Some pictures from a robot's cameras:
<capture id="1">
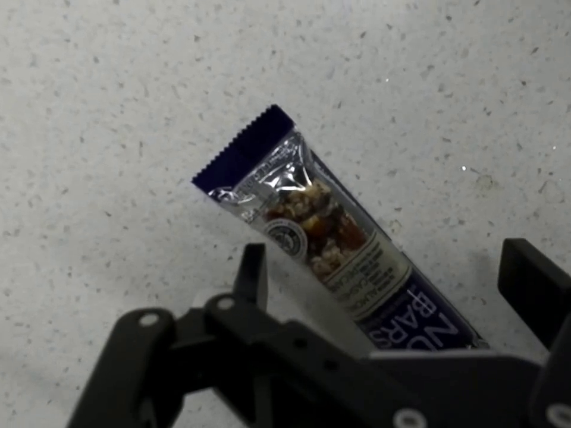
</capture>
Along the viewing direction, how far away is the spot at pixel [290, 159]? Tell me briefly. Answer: 17.8 centimeters from the camera.
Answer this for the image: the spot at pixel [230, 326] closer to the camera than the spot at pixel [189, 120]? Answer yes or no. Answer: Yes.
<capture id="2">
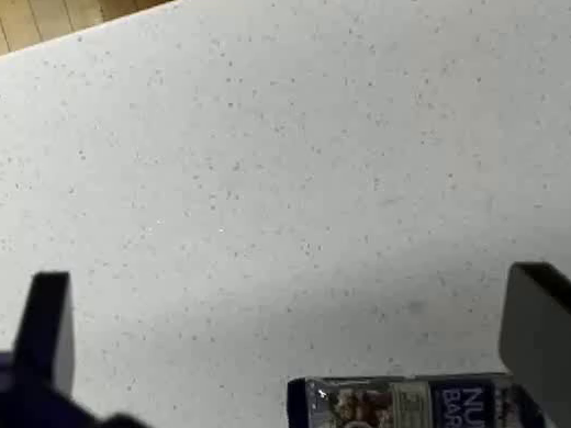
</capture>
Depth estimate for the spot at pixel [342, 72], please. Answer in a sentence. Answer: I'd say 51.6 centimeters.
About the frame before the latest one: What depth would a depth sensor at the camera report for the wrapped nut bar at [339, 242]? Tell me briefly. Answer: Estimated at 17.7 centimeters.
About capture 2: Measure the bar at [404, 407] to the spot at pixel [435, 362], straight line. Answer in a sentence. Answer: They're about 3.8 centimeters apart.
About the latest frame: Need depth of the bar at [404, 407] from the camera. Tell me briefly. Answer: 53.6 centimeters from the camera.
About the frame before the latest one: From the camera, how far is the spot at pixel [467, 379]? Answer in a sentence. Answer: It's roughly 8.6 centimeters from the lens.
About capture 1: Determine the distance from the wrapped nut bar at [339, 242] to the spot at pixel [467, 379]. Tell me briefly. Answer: Approximately 9.5 centimeters.
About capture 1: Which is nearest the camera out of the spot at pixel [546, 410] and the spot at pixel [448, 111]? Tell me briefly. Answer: Going with the spot at pixel [546, 410].
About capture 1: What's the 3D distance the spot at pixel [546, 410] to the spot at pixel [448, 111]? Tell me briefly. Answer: roughly 13.5 centimeters
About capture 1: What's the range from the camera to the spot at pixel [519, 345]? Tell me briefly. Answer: Roughly 19.8 centimeters.
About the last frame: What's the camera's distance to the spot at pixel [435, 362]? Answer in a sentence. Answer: It's about 55.2 centimeters away.
